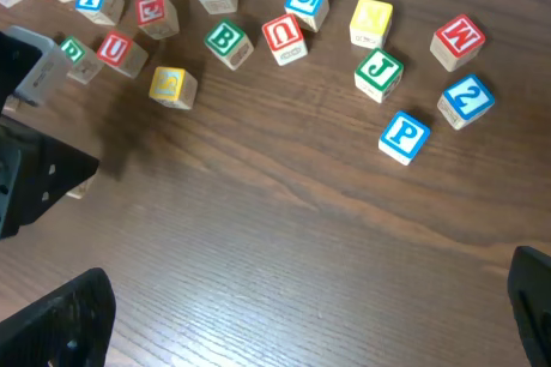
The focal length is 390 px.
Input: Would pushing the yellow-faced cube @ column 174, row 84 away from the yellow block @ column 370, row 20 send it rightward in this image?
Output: no
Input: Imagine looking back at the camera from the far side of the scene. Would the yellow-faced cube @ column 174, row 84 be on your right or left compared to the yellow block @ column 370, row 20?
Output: right
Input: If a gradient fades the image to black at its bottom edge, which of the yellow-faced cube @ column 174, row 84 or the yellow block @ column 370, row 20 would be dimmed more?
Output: the yellow-faced cube
